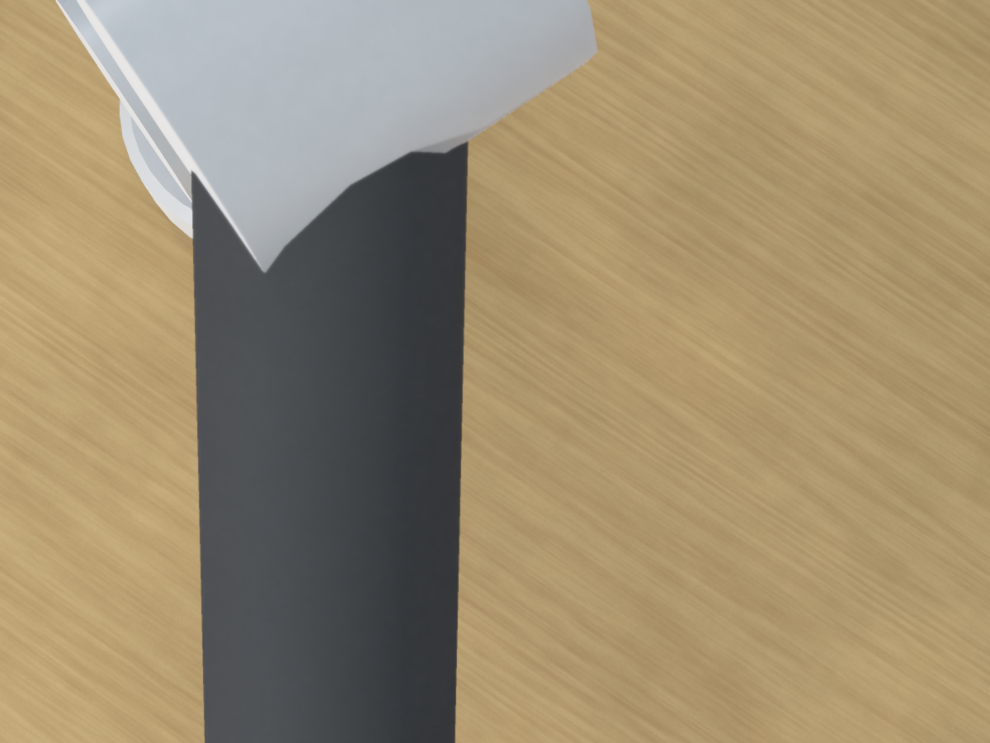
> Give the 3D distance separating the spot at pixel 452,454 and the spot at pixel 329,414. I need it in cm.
about 3.4 centimetres
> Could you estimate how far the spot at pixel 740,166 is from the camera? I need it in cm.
about 68.4 centimetres
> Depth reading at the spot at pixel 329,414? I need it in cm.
about 39.1 centimetres
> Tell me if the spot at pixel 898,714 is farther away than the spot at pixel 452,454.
yes
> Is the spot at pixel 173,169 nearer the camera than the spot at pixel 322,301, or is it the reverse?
the spot at pixel 322,301
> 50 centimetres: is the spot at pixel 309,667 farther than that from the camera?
no
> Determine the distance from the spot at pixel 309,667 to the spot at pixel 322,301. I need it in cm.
about 7.8 centimetres
